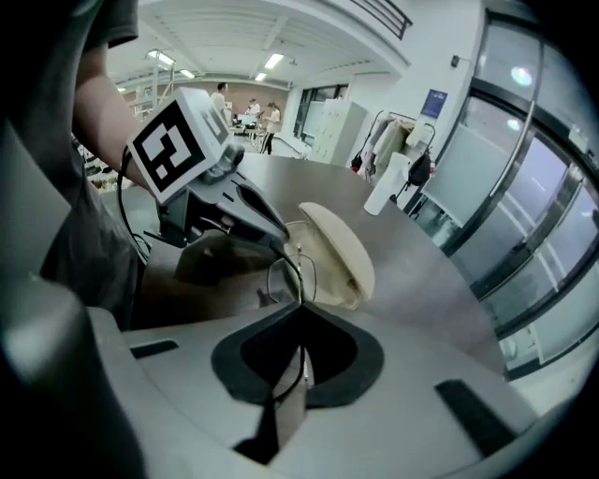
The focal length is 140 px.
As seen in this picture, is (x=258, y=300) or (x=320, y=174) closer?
(x=258, y=300)

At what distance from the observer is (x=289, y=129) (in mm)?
5137

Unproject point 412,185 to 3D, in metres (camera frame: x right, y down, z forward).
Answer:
(1.704, -0.744, 1.757)

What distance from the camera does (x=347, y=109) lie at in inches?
80.21

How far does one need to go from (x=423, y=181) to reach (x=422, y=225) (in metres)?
1.013

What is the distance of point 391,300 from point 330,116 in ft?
11.380

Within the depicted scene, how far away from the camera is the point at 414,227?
458 millimetres

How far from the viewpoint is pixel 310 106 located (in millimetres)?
4134

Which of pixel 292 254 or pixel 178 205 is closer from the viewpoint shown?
pixel 178 205

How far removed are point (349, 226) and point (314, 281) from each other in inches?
7.60

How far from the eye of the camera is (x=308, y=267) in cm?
21.8

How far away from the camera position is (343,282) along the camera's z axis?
19.3cm

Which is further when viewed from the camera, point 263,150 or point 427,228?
point 263,150

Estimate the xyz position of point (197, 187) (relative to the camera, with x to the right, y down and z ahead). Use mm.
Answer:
(-90, -41, 105)

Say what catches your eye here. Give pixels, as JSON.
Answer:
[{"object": "glasses", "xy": [288, 279]}]

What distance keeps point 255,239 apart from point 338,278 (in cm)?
12.9

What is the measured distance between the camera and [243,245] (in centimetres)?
23.0

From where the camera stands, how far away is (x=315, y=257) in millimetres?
226
